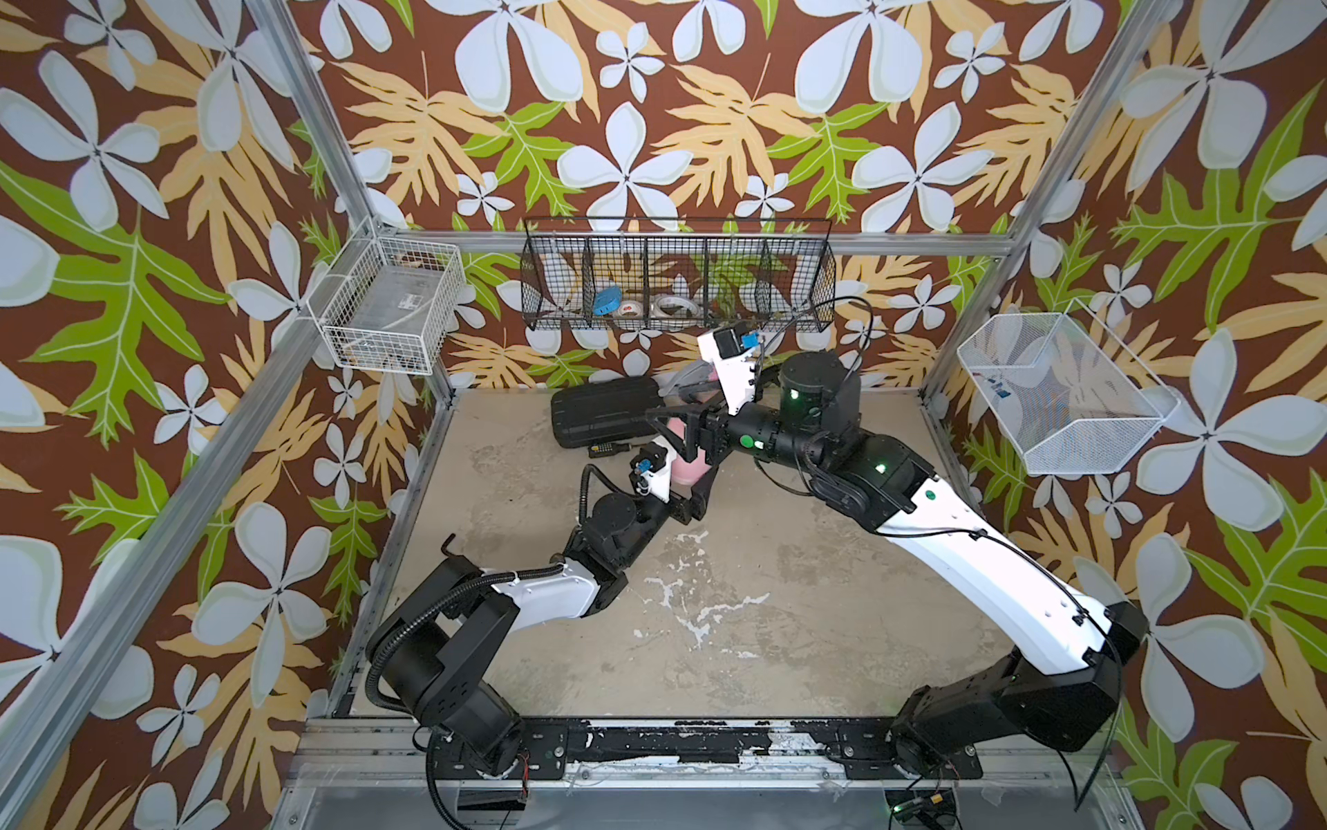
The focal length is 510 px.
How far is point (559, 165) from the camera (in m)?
0.860
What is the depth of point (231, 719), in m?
0.637
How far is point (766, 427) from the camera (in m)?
0.531
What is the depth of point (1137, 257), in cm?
71.5
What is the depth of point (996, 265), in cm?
98.6
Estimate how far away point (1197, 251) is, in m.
0.632
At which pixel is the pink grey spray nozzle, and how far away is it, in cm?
(694, 382), 65.0 cm
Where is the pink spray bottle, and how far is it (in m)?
(683, 472), 0.751 m
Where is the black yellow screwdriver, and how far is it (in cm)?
(598, 449), 109.3 cm
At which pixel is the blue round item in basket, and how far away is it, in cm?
(606, 301), 97.0 cm
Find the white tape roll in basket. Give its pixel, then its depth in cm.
(670, 306), 100.7 cm
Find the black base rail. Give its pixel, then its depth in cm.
(544, 752), 75.2 cm
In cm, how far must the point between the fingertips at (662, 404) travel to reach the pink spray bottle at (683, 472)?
16.3
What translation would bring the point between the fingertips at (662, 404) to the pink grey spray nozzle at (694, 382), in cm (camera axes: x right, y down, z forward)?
4.1, -3.1, 3.1
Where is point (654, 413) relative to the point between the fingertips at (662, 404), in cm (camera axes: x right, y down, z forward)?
-0.9, 1.3, -4.2
